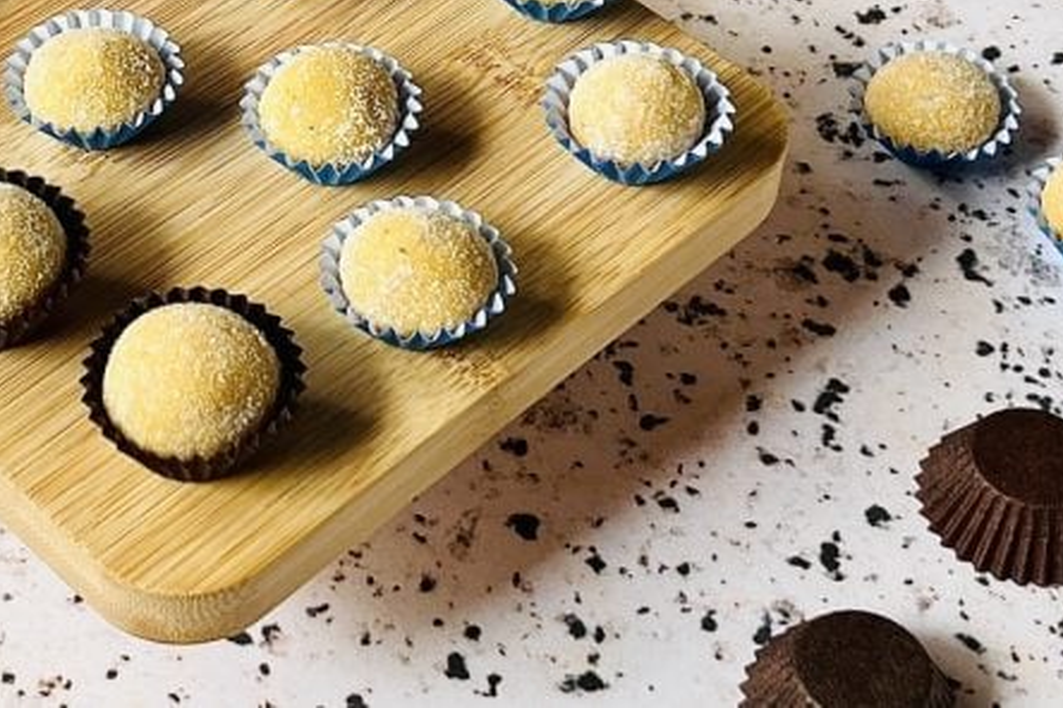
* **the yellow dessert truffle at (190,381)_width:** 29 millimetres
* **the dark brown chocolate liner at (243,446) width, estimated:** 38 millimetres
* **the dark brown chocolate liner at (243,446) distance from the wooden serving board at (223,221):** 56 millimetres
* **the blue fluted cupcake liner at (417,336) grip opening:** 35 millimetres
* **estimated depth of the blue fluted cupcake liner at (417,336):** 534 millimetres
